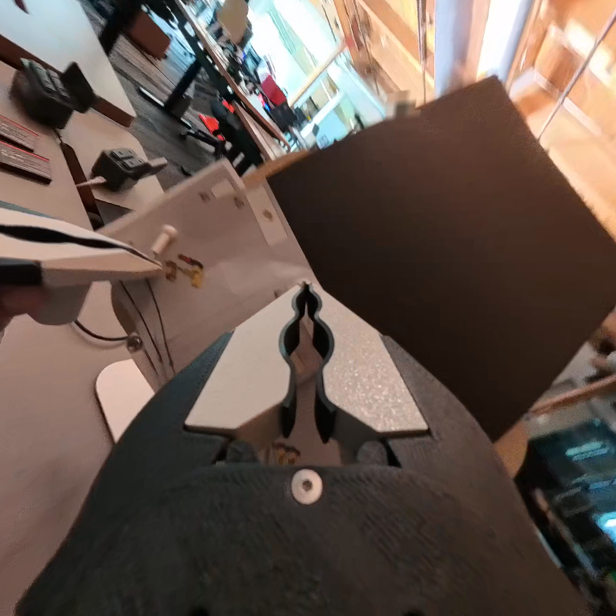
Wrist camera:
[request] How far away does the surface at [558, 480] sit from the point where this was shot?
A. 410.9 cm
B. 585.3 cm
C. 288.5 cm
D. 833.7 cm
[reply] C
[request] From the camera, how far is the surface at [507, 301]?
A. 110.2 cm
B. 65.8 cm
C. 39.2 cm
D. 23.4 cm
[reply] D
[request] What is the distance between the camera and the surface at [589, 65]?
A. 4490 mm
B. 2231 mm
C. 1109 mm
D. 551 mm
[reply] B
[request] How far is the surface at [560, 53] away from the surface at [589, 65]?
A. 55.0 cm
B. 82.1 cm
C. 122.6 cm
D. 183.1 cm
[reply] B
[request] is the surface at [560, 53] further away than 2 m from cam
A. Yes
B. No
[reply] A
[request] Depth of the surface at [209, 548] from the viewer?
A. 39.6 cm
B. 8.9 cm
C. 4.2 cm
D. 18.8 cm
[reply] C
